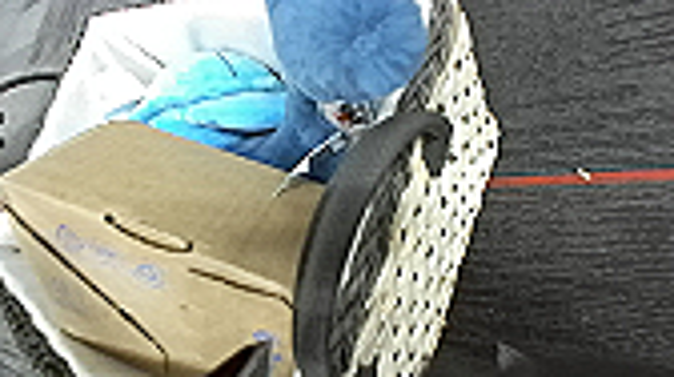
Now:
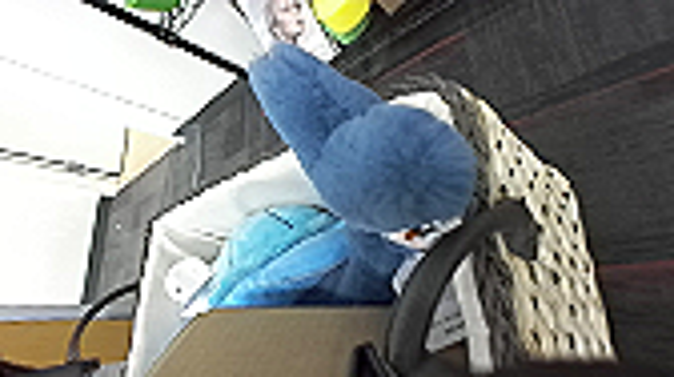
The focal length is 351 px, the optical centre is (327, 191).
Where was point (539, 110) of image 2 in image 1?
hidden
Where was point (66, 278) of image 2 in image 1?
out of view
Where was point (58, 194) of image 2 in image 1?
out of view
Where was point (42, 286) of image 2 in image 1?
out of view
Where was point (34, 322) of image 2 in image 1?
out of view
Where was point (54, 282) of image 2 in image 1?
out of view
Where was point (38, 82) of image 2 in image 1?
out of view
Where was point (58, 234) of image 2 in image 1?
out of view
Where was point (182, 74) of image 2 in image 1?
out of view
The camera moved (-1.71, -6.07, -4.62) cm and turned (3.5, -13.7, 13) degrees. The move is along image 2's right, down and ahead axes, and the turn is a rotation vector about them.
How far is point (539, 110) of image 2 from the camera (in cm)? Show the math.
In image 1: hidden, so can't triangulate
Estimated depth ~ 72.9 cm
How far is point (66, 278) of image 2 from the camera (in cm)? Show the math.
In image 1: out of view, so can't triangulate
Estimated depth ~ 262.7 cm
